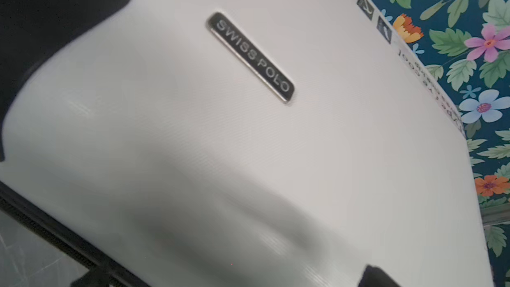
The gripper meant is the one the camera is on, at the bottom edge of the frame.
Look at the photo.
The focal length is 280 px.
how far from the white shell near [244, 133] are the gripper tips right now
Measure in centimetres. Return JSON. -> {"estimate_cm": 5.5}
